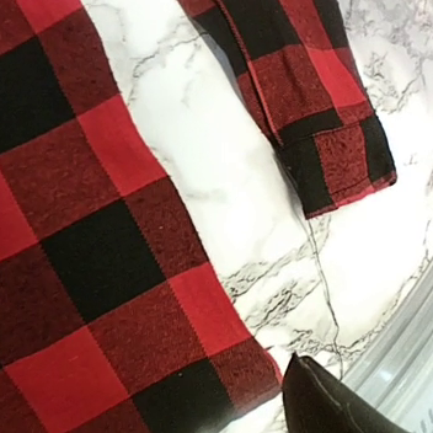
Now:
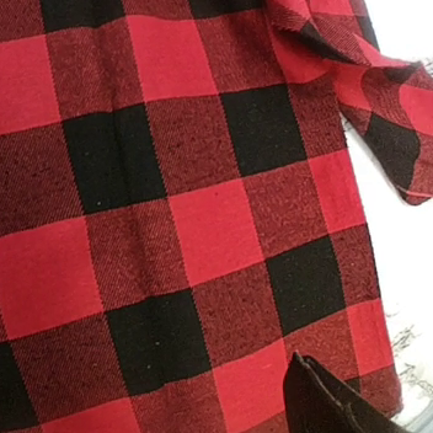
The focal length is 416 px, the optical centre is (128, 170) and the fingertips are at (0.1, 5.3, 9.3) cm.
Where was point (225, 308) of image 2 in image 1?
[1, 300]
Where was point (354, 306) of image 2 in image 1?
[178, 277]
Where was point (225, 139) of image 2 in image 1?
out of view
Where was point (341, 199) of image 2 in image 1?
[125, 155]
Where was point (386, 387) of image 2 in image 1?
[251, 364]
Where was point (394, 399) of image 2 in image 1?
[269, 376]
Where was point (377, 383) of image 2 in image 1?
[235, 362]
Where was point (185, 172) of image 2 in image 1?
out of view
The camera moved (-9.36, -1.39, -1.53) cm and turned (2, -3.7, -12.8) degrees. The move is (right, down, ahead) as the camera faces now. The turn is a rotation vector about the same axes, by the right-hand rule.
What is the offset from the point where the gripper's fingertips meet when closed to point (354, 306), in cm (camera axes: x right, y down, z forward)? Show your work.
Same point in image 1: (178, 277)
Lens distortion: too large to triangulate
Depth: about 18.1 cm
Right of the camera: about 11.5 cm
Down from the camera: about 6.9 cm
From the fingertips = (right, down, depth) - fingertips = (11.5, 6.9, 18.1) - (0.1, 5.3, 9.3) = (11.4, 1.6, 8.8) cm
Would closing now pinch that exact spot? no
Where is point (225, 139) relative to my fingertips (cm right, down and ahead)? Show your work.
Same point in image 1: out of view, so can't triangulate
Depth: about 18.3 cm
Right of the camera = (x - centre x) * depth / focal length = (225 - 128) * 18.3 / 416 = 4.3 cm
Down from the camera = (y - centre y) * depth / focal length = (139 - 170) * 18.3 / 416 = -1.4 cm
From the fingertips = (right, down, depth) - fingertips = (4.3, -1.4, 18.3) - (0.1, 5.3, 9.3) = (4.2, -6.7, 9.0) cm
Would closing now pinch that exact spot? no
